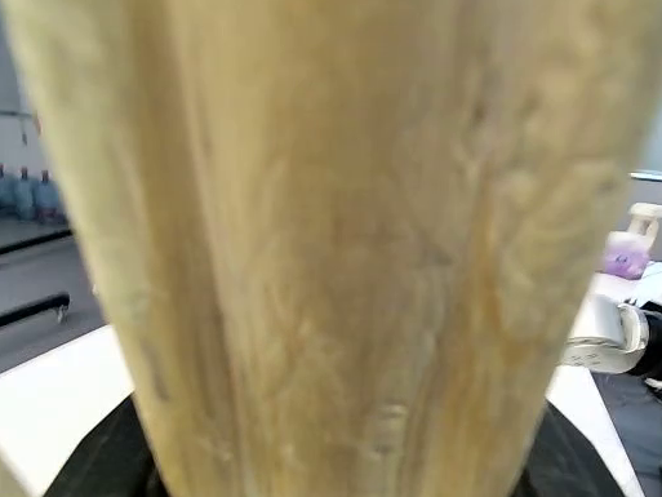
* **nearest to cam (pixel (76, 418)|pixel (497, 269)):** pixel (497, 269)
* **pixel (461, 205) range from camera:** 4.3 cm
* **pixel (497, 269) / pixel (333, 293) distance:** 1.9 cm
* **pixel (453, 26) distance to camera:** 3.8 cm
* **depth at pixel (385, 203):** 4.2 cm
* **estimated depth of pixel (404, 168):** 4.1 cm
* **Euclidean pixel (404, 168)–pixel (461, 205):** 0.8 cm
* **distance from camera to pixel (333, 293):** 4.5 cm
